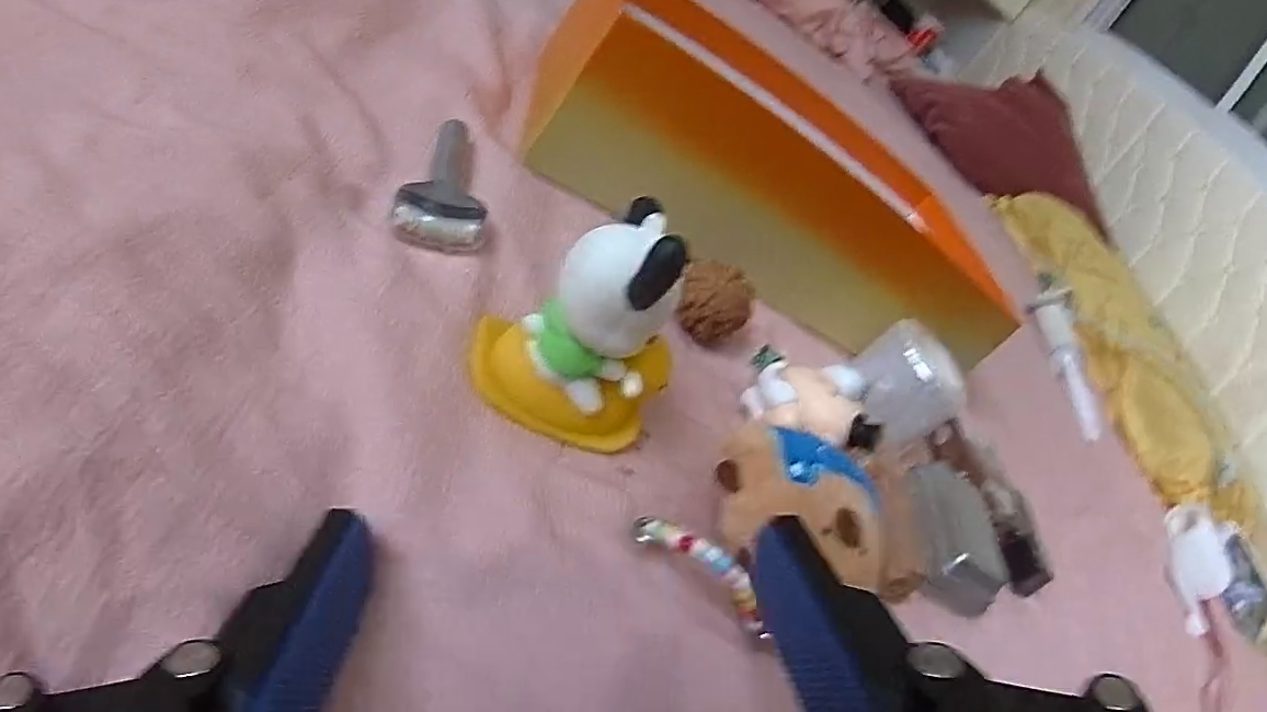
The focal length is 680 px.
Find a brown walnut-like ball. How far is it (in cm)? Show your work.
Position in the image: (715, 298)
Edges: (706, 348), (727, 264)
Size in the image = √((727 − 706)² + (348 − 264)²) = 87 px
Real size ≈ 2.8 cm
Distance from the camera = focal length × real size ÷ size in the image = 680 × 2.8 ÷ 87 = 21.9 cm
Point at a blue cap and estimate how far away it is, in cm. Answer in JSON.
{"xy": [805, 458], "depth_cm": 15.8}
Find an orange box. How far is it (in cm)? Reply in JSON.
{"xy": [738, 156], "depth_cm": 21.7}
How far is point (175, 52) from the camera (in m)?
0.16
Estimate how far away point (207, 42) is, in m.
0.17
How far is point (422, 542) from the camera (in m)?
0.12
